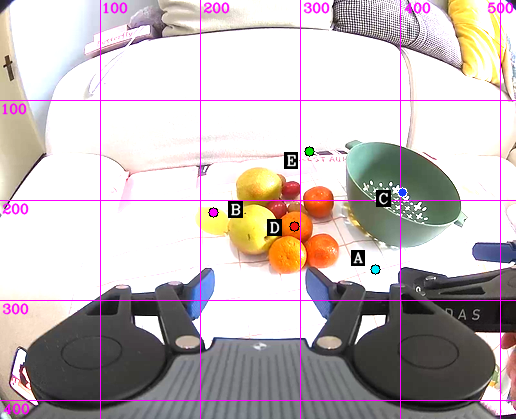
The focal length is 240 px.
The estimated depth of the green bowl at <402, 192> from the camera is 0.383 m.
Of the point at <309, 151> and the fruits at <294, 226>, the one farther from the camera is the point at <309, 151>.
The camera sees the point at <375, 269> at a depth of 0.284 m.
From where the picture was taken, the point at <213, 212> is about 0.365 m away.
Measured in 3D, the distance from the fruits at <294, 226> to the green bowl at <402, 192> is 0.239 m.
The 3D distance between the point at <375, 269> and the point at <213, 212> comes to 0.250 m.
